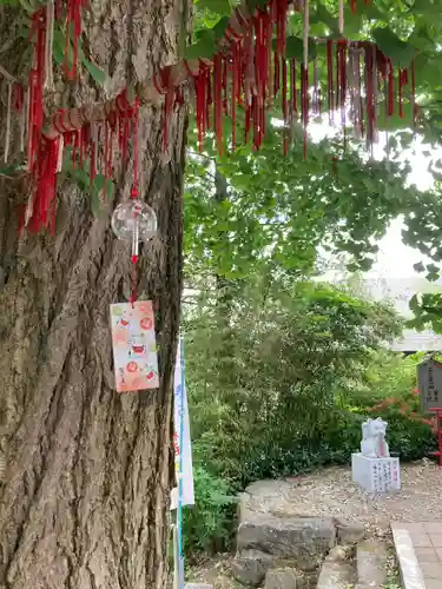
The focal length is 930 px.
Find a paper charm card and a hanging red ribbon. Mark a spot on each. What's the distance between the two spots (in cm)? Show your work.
Paper charm card: pixel (134, 346), depth ≈ 153.7 cm
Hanging red ribbon: pixel (45, 186), depth ≈ 141.9 cm
Offset across the image ≈ 28.2 cm
Depth offset = 153.7 - 141.9 = 11.8 cm
Straight-line distance = √(offset across the image² + depth offset²) = √(28.2² + 11.8²) = 30.6 cm
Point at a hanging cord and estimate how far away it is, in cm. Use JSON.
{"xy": [136, 209], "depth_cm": 152.0}
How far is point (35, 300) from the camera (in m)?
1.524
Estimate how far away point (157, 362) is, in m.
1.565
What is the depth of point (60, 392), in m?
1.496
